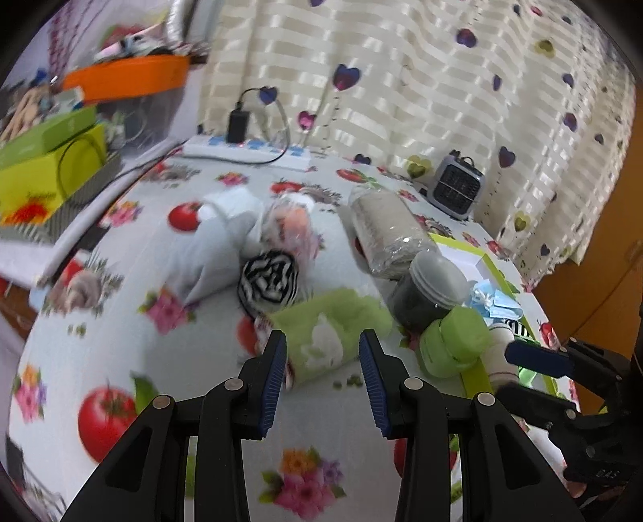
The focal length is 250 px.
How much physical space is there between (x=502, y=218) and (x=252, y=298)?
725 millimetres

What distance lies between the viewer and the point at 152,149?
40.0 cm

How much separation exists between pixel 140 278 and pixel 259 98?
1.469 feet

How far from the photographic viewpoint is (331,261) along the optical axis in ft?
0.928

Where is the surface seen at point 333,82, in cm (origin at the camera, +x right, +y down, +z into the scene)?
(2.6, -40.6, 41.3)

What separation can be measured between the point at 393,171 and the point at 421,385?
637 millimetres

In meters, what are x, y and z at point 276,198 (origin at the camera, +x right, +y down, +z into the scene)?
(-0.065, -0.110, 0.350)

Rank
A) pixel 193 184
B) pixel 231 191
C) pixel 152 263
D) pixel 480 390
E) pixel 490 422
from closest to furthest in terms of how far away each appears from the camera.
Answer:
pixel 490 422, pixel 480 390, pixel 152 263, pixel 231 191, pixel 193 184

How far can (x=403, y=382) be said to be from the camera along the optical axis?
0.076 metres

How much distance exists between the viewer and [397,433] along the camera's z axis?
2.49 inches

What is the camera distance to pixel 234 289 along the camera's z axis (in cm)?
21.8

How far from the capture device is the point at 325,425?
155mm

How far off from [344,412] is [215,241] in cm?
16.7

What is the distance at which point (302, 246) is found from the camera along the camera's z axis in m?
0.242

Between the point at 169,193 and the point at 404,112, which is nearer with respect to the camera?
the point at 169,193

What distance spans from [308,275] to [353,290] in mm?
62

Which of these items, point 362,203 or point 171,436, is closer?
point 171,436

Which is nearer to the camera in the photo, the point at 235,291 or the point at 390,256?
the point at 235,291

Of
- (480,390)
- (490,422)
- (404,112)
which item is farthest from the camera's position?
(404,112)

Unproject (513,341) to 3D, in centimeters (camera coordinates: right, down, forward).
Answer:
(13.1, 4.7, 12.7)

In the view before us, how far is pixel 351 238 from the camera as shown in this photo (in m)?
0.324

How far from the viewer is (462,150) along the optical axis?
1.781ft

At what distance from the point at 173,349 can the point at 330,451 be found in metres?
0.139
